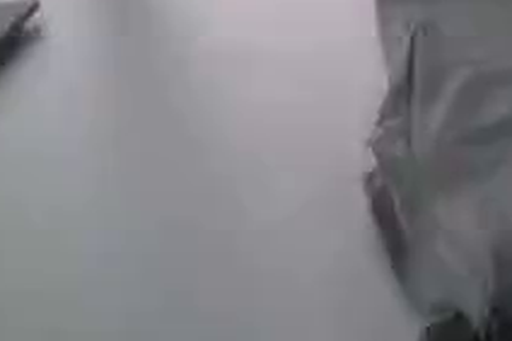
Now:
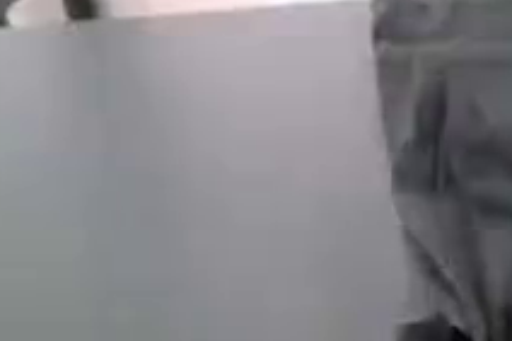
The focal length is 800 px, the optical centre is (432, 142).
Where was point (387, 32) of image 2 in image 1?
out of view
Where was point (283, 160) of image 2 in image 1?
[305, 46]
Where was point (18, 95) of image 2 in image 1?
[100, 14]
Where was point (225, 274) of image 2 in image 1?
[266, 105]
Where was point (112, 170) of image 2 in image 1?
[180, 55]
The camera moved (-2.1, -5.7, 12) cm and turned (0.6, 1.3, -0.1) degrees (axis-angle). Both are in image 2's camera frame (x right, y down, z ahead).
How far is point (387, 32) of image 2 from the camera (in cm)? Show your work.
Same point in image 1: out of view, so can't triangulate
Depth ≈ 45.5 cm
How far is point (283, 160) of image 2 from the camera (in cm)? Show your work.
Same point in image 1: (305, 46)
Lens distortion: small
Corrected for the turn = (305, 46) rotated by (-0.6, -1.3, 0.1) degrees = (287, 54)
Shift in y = 54 − 160 = -106 px
Pixels from centre = 54 − 142 = -88 px
Depth = (focal length × move down − pixels from centre × move ahead) ÷ shift = (800 × (-5.7) − (-88) × 12) ÷ (-106) = (-4560 − (-1056)) ÷ (-106) = -3504 ÷ (-106) = 33.1 cm
